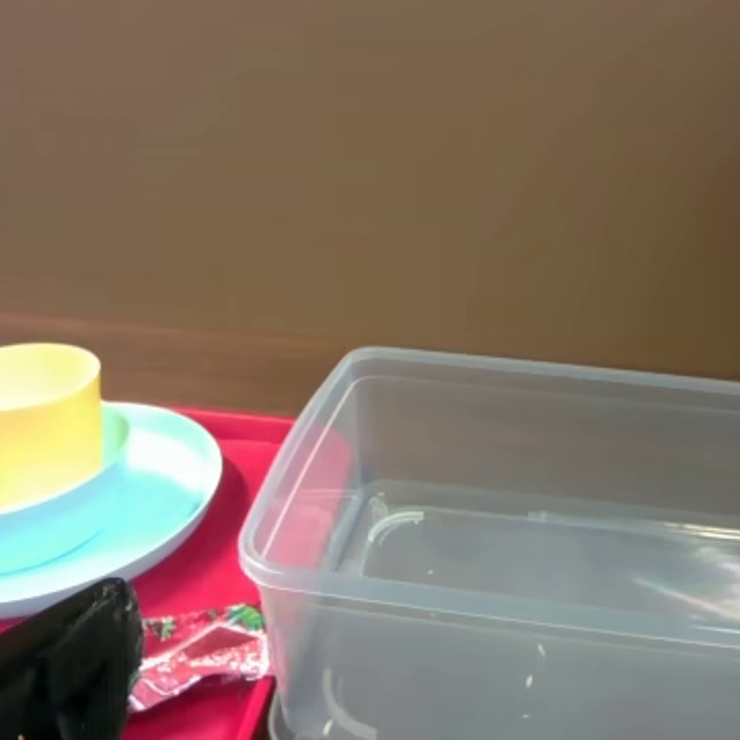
### In 3D, how far are the fingertips from the light blue plate near (x=171, y=482)? Roughly is fine.
355 mm

### The red tray near (x=194, y=582) closer than 600 mm to the fingertips? (Y/N)
Y

